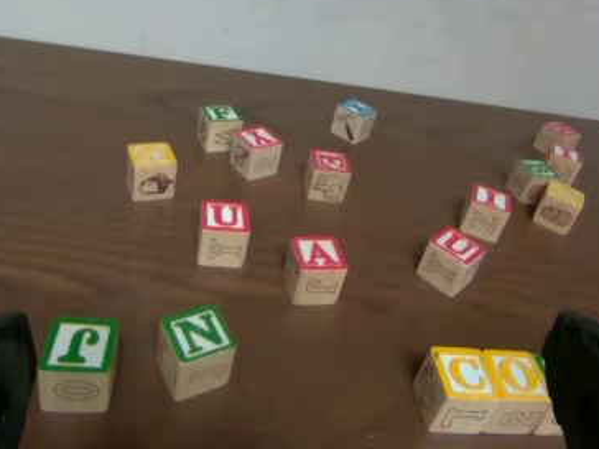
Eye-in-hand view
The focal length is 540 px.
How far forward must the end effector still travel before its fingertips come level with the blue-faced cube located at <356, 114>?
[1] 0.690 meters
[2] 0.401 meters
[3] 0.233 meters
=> [2] 0.401 meters
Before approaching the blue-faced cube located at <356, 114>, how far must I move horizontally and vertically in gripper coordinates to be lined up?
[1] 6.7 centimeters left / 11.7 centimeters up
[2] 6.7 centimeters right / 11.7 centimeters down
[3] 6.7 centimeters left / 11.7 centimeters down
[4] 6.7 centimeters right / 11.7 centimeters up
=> [2] 6.7 centimeters right / 11.7 centimeters down
